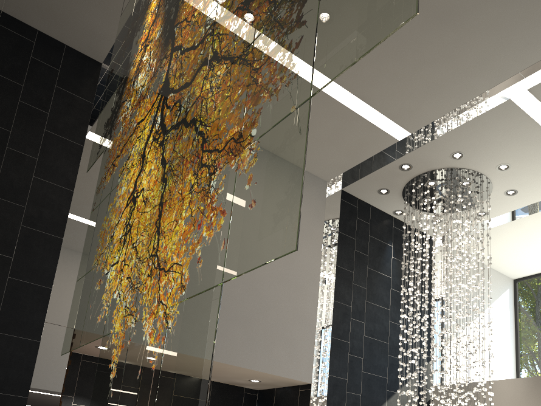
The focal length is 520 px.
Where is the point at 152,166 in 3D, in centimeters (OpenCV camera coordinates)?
(-69, -20, 320)

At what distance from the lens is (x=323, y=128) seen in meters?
7.25

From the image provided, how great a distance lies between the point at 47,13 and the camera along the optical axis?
6.12 m

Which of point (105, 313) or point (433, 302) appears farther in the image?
point (433, 302)

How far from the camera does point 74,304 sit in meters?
3.75

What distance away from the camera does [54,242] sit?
18.1 feet

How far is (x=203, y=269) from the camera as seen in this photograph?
2.15 m

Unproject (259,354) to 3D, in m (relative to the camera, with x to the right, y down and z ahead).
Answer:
(-0.14, 1.90, 6.50)

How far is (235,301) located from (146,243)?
385 centimetres

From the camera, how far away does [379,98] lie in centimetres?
666

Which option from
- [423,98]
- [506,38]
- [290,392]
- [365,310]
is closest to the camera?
[506,38]

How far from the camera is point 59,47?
6.41 m

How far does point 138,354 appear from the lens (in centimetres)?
243

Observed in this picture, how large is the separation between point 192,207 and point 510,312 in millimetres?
9737

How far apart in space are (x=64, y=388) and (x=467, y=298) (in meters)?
5.09

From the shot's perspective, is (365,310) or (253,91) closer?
(253,91)

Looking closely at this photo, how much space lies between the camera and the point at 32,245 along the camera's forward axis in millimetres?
5374

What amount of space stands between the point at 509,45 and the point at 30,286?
5.38 meters

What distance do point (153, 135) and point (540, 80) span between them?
184 inches

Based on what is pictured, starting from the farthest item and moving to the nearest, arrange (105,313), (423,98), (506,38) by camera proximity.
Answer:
(423,98) > (506,38) > (105,313)

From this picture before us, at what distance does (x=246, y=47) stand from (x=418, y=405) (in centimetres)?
704

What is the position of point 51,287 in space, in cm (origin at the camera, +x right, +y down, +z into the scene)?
(-223, 85, 532)

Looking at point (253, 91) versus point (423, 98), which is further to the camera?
point (423, 98)
